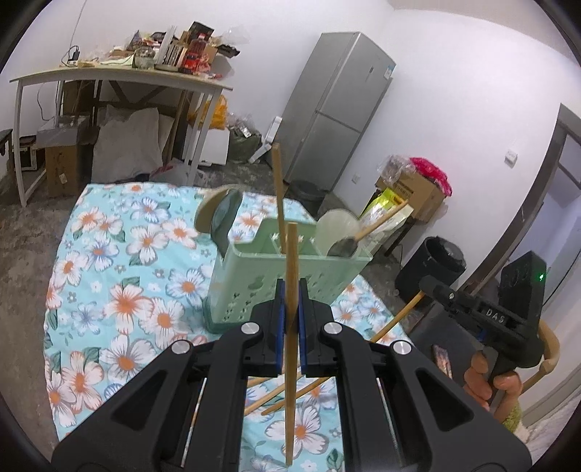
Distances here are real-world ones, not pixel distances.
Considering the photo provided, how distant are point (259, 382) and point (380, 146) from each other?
2.260 meters

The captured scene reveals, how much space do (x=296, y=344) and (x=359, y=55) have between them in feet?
7.049

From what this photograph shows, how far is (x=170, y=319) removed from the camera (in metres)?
0.218

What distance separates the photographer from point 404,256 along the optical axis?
5.835 feet

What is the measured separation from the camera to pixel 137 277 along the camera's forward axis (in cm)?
23.8

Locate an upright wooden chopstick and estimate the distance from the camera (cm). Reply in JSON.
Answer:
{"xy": [291, 291], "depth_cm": 10.5}

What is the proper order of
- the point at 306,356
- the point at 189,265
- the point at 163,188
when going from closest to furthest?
1. the point at 306,356
2. the point at 189,265
3. the point at 163,188

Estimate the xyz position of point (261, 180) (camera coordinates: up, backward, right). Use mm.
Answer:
(456, -1976, -268)

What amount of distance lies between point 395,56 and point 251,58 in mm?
1570

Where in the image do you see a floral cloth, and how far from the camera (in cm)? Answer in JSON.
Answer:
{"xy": [120, 291], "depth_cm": 21.1}

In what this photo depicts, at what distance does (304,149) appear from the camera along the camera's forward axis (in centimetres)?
193.0

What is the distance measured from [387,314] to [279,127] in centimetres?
220.3

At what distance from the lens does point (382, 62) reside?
1534 millimetres

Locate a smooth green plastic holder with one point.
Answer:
[276,276]

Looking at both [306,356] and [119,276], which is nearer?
[306,356]

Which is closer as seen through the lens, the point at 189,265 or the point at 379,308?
the point at 189,265

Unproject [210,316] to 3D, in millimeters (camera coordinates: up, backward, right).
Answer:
(-105, -250, -100)

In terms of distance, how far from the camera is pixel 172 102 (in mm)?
1375

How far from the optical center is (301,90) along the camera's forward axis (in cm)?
191.2

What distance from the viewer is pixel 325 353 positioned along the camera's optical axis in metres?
0.071
